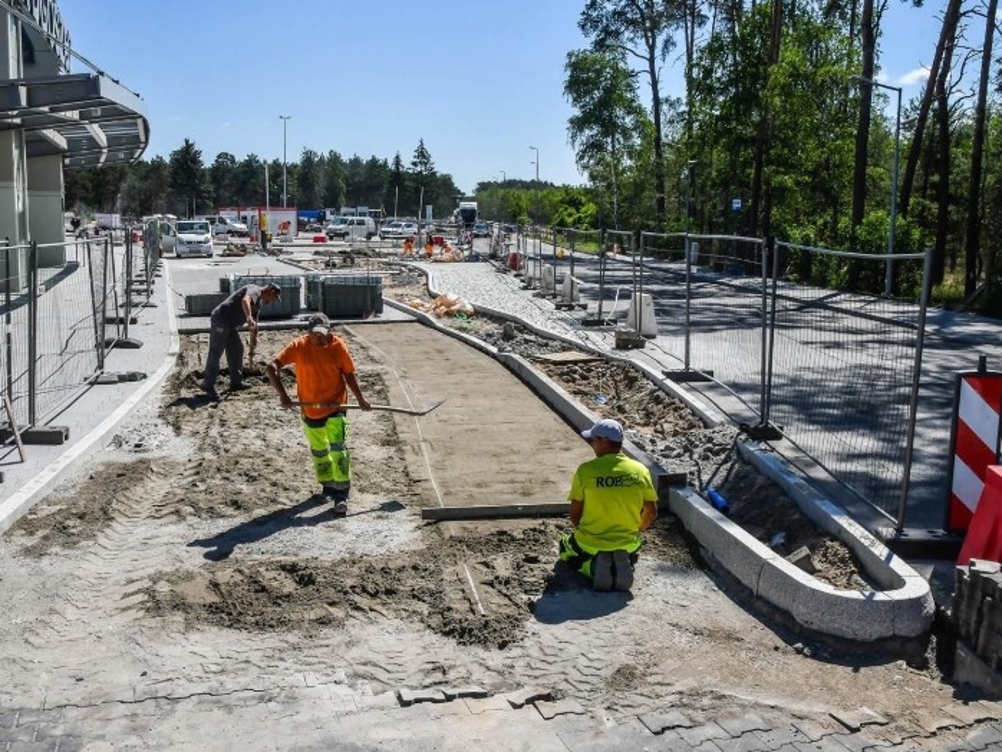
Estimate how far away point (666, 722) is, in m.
5.066
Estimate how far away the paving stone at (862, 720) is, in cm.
507.2
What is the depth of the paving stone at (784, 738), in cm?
491.4
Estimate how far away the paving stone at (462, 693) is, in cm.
532.4
